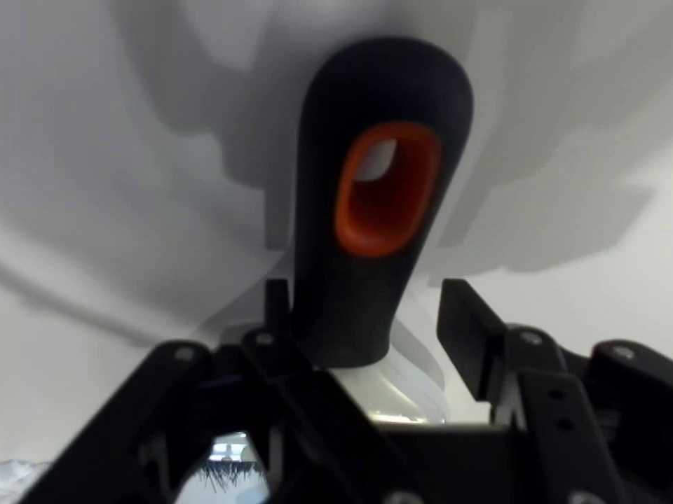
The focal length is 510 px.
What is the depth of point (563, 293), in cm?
19.2
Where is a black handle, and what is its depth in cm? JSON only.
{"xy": [390, 93], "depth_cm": 10.0}
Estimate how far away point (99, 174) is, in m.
0.14
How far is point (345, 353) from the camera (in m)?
0.16
